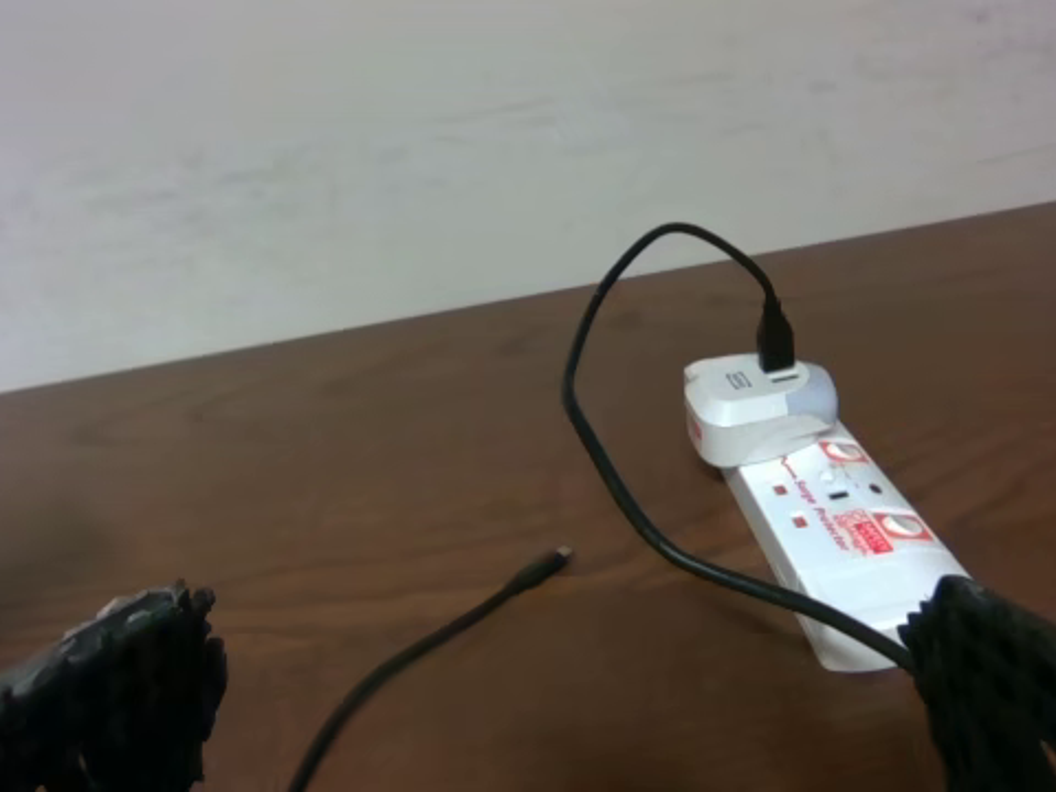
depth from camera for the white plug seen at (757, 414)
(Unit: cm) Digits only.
33.0
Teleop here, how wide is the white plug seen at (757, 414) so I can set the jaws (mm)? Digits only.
69
